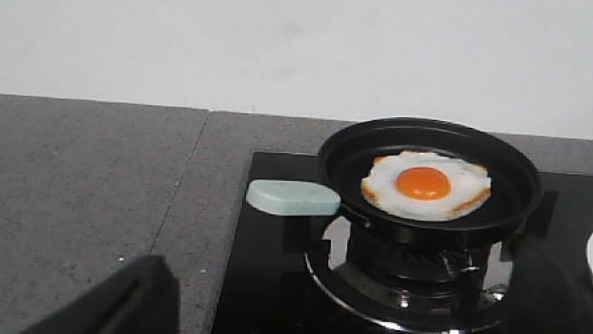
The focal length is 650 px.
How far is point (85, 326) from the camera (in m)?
0.083
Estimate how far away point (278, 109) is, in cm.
75.2
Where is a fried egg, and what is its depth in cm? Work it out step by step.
Location: (420, 186)
Opposite edges: (362, 182), (489, 190)
Span in the image = √((489 - 362)² + (190 - 182)²) = 127 px
Real span ≈ 9.6 cm
Distance = focal length · real span / span in the image = 650 · 9.6 / 127 = 49.1 cm
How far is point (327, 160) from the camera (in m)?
0.487
